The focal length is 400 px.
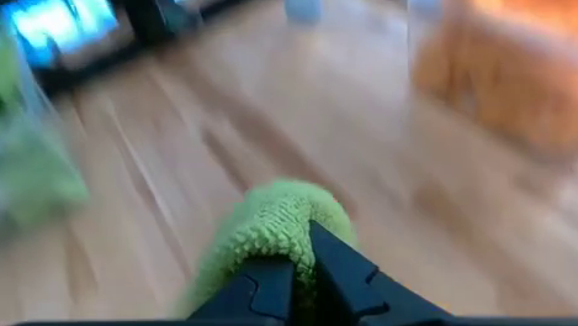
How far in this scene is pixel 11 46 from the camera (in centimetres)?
44.4

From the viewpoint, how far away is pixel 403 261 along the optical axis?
1.248 feet

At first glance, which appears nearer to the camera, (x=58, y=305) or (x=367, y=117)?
(x=58, y=305)

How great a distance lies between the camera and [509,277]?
35.9cm

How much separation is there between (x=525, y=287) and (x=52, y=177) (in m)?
0.489

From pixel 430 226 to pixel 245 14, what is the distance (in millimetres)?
495

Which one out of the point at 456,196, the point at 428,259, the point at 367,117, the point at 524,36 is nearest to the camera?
the point at 524,36

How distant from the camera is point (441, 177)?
17.10 inches

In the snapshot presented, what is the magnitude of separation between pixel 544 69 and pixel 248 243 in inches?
14.63

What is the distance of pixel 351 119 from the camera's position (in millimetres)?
507

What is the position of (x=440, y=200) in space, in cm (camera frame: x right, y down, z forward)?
(15.3, 3.8, 41.7)

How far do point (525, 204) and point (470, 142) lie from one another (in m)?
0.089

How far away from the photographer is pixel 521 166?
43.0 centimetres

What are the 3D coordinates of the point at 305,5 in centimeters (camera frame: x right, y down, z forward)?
(2.4, -24.9, 63.9)

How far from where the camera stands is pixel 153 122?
55.6 centimetres

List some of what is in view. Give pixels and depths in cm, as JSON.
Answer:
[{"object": "green towel", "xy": [271, 229], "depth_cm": 8.7}]

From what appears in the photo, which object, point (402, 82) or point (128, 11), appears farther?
point (128, 11)

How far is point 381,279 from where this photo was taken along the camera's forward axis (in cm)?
7.2
